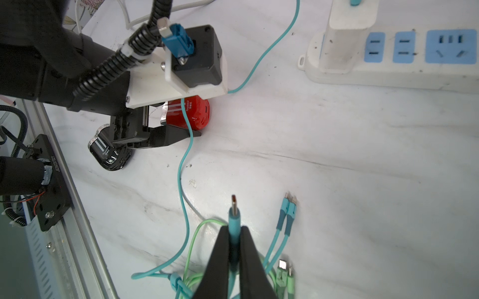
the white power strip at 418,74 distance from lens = 6.2 in.
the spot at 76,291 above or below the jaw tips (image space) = Below.
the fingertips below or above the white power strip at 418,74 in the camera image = Below.
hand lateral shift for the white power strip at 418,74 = Right: 6.8 in.
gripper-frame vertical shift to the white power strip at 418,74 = Up: 2.8 in.
